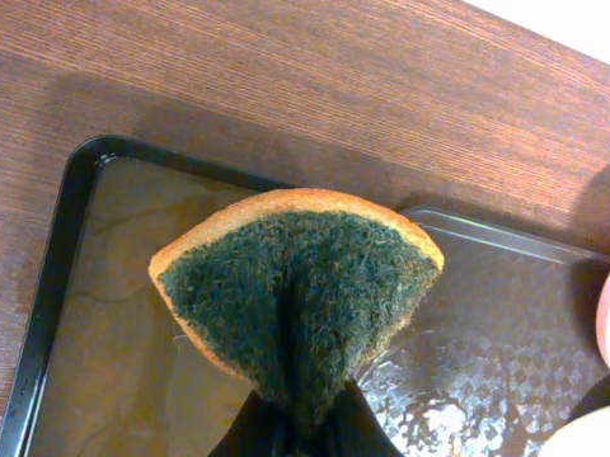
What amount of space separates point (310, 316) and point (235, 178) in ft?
0.749

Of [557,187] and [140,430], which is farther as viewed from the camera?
[557,187]

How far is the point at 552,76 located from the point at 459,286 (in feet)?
0.690

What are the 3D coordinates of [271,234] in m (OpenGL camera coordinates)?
(-0.007, -0.001, -0.088)

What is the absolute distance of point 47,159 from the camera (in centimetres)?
27.2

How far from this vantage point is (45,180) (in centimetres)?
27.2

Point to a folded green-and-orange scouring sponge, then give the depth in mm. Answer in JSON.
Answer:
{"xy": [298, 292], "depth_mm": 85}

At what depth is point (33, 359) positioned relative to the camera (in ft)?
0.878

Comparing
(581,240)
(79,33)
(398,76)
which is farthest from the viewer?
(581,240)

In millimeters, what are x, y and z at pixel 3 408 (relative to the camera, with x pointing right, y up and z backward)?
(-197, -118, -269)

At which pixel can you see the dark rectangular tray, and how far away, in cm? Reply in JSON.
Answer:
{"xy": [52, 298], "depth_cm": 26.9}

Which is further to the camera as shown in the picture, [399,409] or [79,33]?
[399,409]

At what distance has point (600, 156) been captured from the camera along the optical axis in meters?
0.385

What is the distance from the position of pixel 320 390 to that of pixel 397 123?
0.294m

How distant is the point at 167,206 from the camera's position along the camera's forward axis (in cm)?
28.9

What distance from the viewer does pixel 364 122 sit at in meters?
0.326

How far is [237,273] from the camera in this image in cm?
8.8

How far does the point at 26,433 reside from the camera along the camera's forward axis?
27.1 centimetres

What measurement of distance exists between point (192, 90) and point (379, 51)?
0.491 ft
